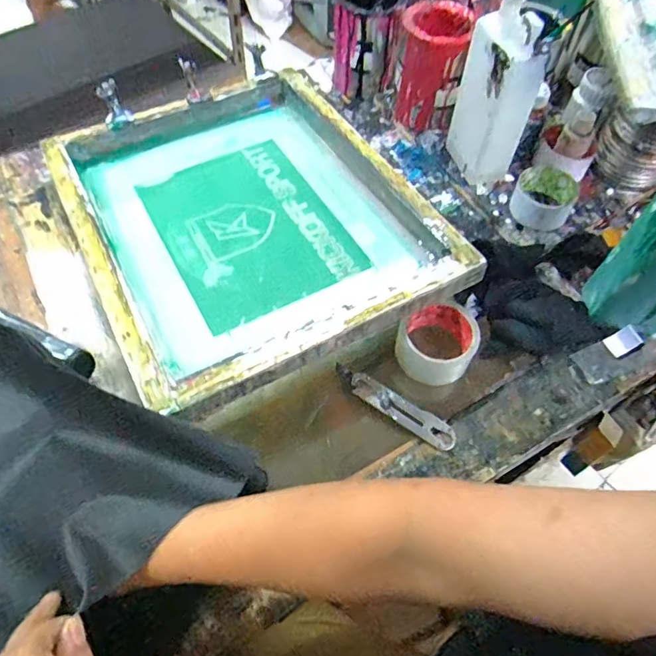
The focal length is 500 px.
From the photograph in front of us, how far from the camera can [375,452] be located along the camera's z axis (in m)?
0.558

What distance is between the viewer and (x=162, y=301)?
2.015 ft

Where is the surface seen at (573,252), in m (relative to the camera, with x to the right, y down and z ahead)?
(0.341, -0.105, 0.679)

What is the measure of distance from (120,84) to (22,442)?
1.381 meters

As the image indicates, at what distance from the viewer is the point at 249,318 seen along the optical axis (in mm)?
586

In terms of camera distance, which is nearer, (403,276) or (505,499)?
(505,499)

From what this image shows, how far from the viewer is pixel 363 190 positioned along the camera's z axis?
2.301 feet

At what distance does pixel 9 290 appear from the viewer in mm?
656

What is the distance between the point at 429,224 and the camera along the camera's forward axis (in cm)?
60.9

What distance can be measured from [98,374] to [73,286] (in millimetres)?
140

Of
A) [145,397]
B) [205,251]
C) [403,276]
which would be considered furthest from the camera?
[205,251]

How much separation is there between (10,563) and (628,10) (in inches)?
38.58

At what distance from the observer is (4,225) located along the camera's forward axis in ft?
2.332

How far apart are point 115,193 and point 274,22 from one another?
2.189m

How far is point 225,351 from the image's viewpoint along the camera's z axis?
1.781 ft

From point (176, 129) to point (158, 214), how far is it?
175 millimetres

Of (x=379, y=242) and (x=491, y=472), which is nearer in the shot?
(x=491, y=472)

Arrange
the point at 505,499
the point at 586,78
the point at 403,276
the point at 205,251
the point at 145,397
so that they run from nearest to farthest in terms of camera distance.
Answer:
1. the point at 505,499
2. the point at 145,397
3. the point at 403,276
4. the point at 205,251
5. the point at 586,78

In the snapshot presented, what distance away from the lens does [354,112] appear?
85.2 cm

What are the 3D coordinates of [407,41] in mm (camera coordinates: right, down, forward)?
(115, -411, 714)

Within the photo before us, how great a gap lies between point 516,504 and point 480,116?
54.1 centimetres

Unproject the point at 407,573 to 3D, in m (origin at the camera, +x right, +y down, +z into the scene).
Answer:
(0.052, 0.161, 0.323)

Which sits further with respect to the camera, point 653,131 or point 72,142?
point 72,142
